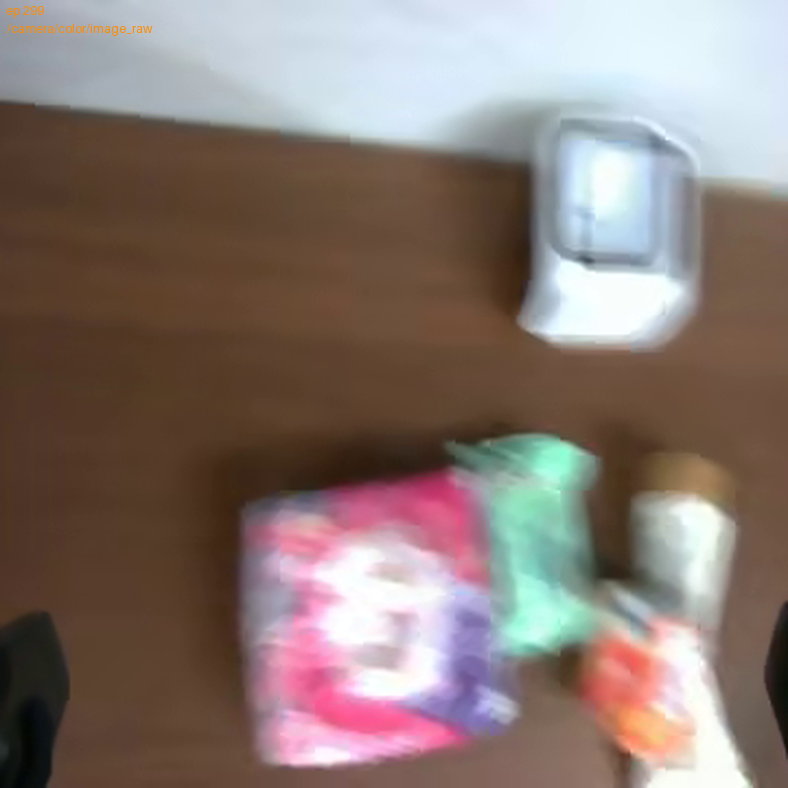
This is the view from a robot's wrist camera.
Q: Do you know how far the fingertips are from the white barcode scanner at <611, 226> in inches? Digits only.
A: 15.2
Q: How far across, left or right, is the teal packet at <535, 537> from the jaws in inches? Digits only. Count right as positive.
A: 2.4
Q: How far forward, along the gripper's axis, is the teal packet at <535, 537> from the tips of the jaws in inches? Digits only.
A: 9.7
